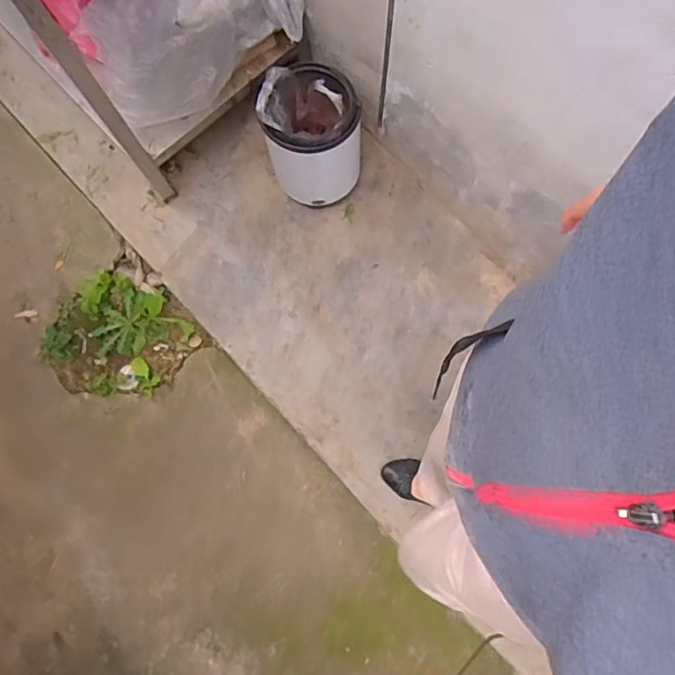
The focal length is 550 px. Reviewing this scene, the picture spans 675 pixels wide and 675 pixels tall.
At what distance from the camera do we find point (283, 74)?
4.013 feet

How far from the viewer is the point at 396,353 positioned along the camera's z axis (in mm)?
1447

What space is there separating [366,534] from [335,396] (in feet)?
1.146

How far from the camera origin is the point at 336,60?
137.1 centimetres

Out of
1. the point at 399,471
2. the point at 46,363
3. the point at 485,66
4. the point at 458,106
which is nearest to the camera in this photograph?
the point at 485,66

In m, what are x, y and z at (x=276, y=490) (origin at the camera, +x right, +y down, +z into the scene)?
(-0.156, 0.391, 1.435)

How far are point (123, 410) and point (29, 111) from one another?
0.901 m

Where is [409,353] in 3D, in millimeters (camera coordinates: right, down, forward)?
(191, 40, 1444)

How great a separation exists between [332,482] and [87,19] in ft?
3.906

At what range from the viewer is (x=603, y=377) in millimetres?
217

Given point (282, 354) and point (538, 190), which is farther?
point (282, 354)

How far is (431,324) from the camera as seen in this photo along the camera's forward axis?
145.1 cm

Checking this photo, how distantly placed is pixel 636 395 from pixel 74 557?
1.571 m

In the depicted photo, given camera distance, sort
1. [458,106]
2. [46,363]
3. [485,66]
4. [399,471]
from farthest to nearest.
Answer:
1. [46,363]
2. [399,471]
3. [458,106]
4. [485,66]

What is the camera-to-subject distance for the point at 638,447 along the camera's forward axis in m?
0.199

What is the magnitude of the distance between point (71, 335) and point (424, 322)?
38.16 inches

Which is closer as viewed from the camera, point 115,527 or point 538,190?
point 538,190

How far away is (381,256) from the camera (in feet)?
4.972

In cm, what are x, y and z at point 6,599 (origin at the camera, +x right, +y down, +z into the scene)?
(-82.7, 65.4, 143.1)

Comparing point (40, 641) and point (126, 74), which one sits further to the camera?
point (40, 641)

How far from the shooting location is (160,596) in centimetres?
142.2

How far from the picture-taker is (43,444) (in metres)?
1.513

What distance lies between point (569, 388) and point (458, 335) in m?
1.217
